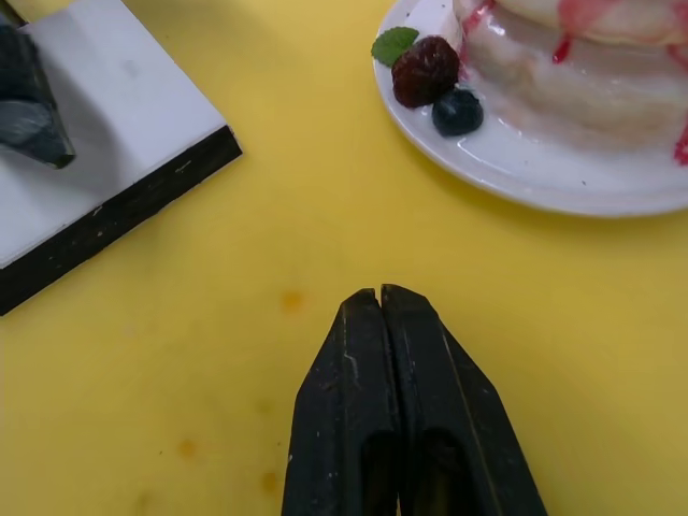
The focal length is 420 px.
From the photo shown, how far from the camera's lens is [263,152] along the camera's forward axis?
0.436 feet

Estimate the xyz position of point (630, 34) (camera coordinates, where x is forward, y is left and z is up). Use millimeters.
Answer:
(87, -61, 47)

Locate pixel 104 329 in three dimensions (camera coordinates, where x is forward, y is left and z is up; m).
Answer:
(0.106, 0.060, -0.018)

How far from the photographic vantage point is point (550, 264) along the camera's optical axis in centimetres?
10.7

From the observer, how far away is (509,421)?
0.206 ft

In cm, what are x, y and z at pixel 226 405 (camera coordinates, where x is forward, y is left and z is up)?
(9.4, 2.6, -3.3)

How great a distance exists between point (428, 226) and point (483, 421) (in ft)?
0.207

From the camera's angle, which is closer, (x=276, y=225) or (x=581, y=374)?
(x=581, y=374)

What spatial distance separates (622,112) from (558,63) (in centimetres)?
2.0

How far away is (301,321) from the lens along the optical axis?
0.103m

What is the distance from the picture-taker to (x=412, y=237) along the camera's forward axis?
114 mm

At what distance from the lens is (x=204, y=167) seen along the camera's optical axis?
127 millimetres

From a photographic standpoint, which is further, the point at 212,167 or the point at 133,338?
the point at 212,167

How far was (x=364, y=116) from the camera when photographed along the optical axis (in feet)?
0.454

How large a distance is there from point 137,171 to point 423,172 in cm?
8.3

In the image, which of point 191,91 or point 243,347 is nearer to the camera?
point 243,347

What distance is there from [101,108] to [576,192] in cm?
13.9

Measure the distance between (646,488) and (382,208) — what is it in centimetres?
8.6

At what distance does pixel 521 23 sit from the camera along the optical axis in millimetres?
101

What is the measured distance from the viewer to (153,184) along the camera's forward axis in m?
0.120

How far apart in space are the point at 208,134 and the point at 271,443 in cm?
8.6
